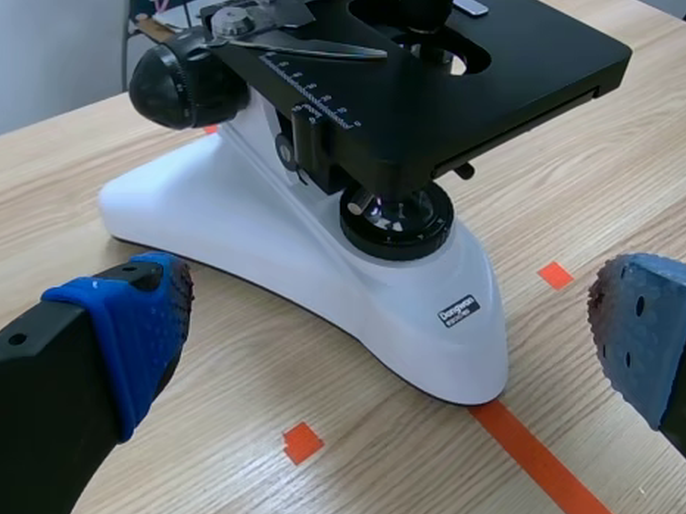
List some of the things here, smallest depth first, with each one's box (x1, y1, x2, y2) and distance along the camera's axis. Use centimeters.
- orange tape strip: [284, 423, 324, 465]; 32.9 cm
- orange tape square: [537, 262, 574, 290]; 41.0 cm

